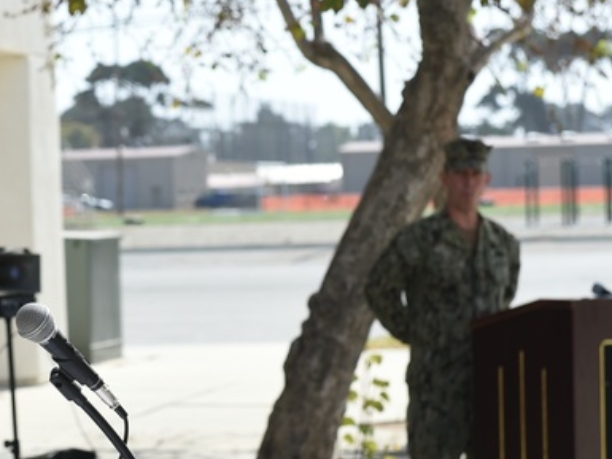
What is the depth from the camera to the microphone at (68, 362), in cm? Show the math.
Edge pixels: (33, 302), (123, 418)
Real span parallel to the image plane: about 25.9 cm
Apparent span = sqrt((123 - 33)^2 + (418 - 302)^2) = 147 px
Focal length: about 1850 px
Distance = focal length * real span / apparent span = 1850 * 25.9 / 147 = 326.0 cm
